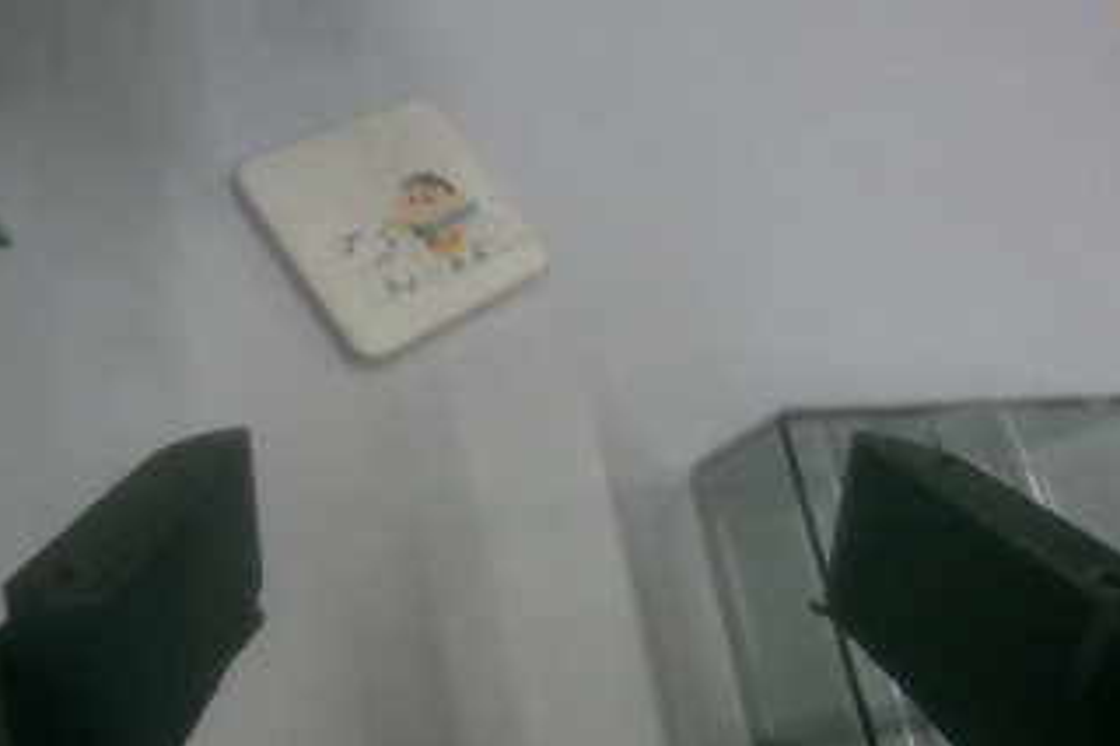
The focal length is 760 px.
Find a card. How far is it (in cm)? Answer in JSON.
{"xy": [390, 222], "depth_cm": 19.2}
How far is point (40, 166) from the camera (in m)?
0.17
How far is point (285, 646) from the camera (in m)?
0.15
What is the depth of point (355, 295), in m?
0.18
